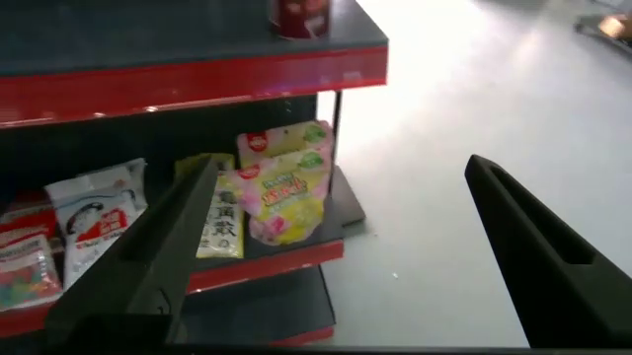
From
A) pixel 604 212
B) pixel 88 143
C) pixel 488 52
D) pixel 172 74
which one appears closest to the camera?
pixel 172 74

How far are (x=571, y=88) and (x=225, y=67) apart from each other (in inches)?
101.86

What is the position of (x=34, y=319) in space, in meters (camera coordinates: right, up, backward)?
(-0.485, -0.245, -0.555)

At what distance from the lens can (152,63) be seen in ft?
0.946

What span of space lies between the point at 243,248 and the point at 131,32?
16.99 inches

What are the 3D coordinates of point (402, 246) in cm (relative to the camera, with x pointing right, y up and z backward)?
(34.0, -27.5, -130.2)

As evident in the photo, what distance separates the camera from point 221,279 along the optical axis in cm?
63.4

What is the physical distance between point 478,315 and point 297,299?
2.206ft

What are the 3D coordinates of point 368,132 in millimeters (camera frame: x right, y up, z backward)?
(266, 230, -1679)

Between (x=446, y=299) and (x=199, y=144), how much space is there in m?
1.006

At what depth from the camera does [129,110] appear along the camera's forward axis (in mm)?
295

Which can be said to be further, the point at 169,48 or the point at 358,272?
the point at 358,272

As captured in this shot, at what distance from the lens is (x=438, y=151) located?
5.410ft

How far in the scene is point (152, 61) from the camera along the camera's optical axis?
11.35 inches

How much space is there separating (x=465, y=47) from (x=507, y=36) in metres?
0.438

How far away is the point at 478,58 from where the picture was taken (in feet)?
7.278

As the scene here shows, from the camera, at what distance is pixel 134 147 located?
734mm

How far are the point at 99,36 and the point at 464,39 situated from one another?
8.328 feet

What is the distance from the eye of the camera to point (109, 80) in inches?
11.08

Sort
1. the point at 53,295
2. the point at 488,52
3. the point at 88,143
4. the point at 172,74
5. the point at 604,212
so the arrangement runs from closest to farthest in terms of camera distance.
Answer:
the point at 172,74 < the point at 53,295 < the point at 88,143 < the point at 604,212 < the point at 488,52

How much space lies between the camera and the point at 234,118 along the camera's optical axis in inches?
30.07

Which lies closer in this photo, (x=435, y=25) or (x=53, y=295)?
(x=53, y=295)
